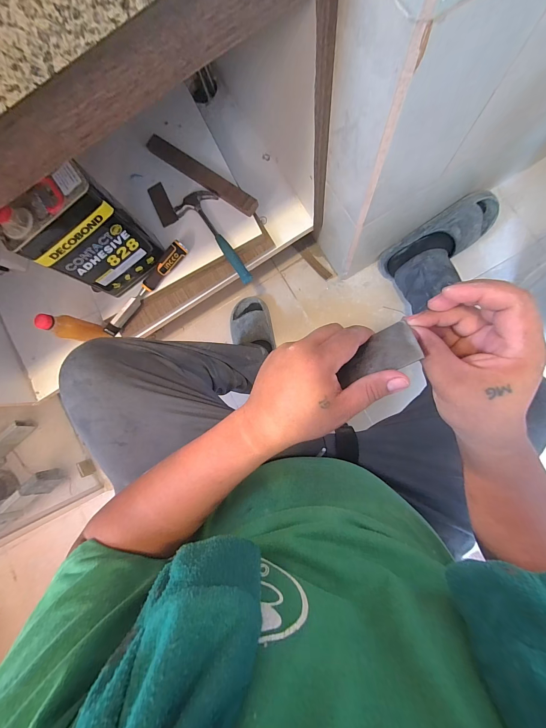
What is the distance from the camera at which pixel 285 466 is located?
0.363 meters

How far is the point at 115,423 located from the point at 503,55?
62.1cm

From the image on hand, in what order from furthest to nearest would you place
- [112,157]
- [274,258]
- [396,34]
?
[274,258] → [112,157] → [396,34]

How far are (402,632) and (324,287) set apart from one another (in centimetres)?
74.2

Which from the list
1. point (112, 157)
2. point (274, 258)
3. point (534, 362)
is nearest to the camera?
point (534, 362)

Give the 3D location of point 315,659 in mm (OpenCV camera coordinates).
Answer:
(26, 177, 170)

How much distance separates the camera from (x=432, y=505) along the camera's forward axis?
0.404 metres

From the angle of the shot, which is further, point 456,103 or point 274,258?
point 274,258

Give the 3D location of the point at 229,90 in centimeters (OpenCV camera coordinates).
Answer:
(-11.2, -70.9, 73.1)

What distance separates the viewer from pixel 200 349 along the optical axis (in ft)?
1.899

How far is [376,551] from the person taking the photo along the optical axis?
252 mm

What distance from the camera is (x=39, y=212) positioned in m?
0.447

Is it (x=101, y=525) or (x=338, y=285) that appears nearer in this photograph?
(x=101, y=525)

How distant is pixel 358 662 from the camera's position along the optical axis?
0.175 m

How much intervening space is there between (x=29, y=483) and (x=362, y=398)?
101.1 cm

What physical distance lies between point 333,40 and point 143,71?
222 mm

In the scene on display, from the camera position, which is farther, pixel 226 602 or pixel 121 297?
pixel 121 297

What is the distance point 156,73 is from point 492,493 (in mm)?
495

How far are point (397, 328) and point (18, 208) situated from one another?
58.6cm

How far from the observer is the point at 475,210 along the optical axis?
2.164 feet

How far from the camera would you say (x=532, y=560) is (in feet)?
0.831

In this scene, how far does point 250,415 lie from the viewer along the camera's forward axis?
253 mm

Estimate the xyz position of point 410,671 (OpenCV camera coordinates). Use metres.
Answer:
(0.082, 0.182, 0.167)
